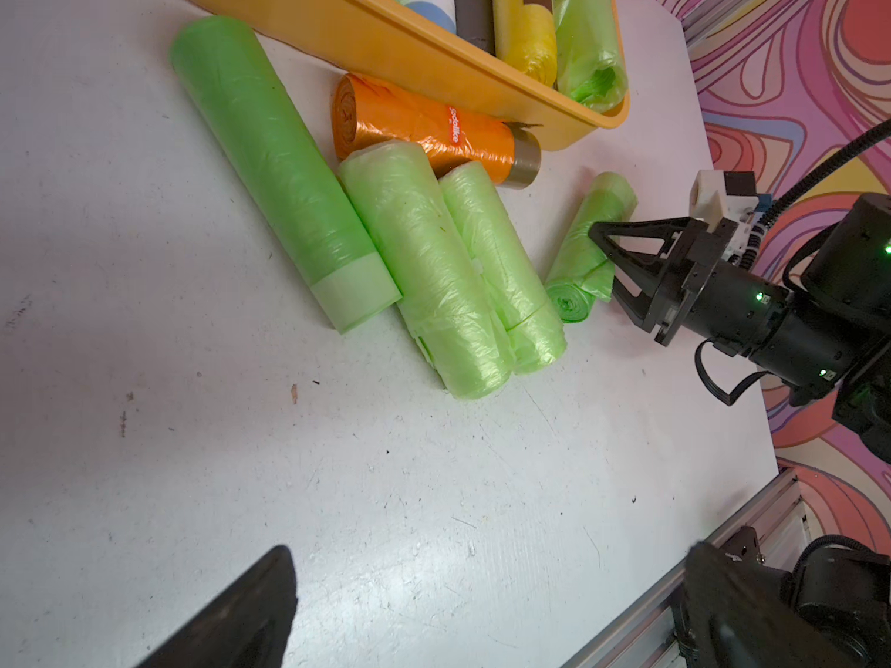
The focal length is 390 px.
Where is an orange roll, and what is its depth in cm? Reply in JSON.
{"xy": [376, 111], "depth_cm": 22.3}
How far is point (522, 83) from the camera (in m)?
0.254
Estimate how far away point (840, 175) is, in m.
0.560
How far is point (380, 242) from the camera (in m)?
0.221
